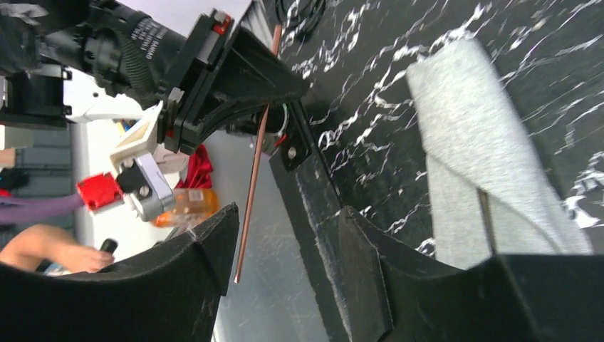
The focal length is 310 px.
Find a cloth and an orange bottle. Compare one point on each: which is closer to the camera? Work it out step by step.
Cloth: at (481, 153), depth ≈ 29.2 cm
Orange bottle: at (198, 204), depth ≈ 75.2 cm
Depths: 29.2 < 75.2
Closer to the camera: cloth
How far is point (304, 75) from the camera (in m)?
0.543
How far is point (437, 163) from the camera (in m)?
0.337
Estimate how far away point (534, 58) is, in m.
0.291
